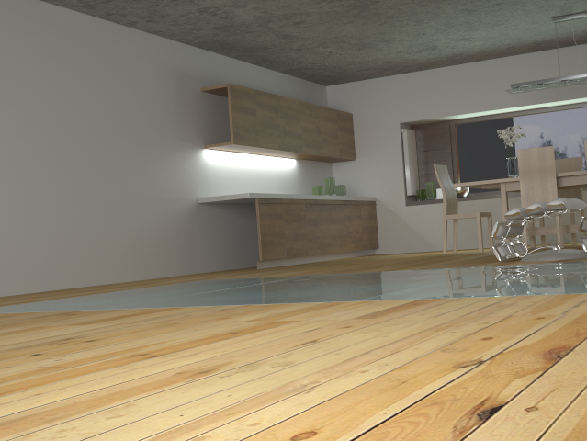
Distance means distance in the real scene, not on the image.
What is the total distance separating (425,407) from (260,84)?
9095mm

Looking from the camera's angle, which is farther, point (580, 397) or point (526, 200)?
point (526, 200)

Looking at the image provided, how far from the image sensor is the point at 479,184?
8389 mm

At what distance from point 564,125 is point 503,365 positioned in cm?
958

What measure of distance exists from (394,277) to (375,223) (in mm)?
6252

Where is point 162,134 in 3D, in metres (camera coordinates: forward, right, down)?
(8.33, -1.32, -0.87)

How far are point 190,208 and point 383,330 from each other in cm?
655

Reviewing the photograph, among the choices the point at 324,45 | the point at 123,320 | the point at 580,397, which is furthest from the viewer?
the point at 324,45

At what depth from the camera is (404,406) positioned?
1230 mm

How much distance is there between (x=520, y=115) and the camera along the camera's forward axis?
35.1ft

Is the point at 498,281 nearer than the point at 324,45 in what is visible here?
Yes

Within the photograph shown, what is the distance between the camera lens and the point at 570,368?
1427 mm

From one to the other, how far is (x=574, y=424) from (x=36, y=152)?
21.0ft

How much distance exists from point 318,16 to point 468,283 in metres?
4.73

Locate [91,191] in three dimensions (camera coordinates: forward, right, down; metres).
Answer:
(7.39, -1.80, -0.26)

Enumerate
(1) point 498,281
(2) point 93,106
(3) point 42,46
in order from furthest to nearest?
(2) point 93,106, (3) point 42,46, (1) point 498,281

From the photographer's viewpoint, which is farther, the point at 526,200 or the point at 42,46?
the point at 526,200

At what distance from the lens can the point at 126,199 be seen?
25.5ft

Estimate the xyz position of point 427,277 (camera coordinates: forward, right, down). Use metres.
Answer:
(4.73, 0.79, 0.33)

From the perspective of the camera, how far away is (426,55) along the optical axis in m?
10.0

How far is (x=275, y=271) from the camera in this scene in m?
7.59

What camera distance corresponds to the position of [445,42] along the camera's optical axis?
9403 mm

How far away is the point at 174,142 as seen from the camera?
335 inches
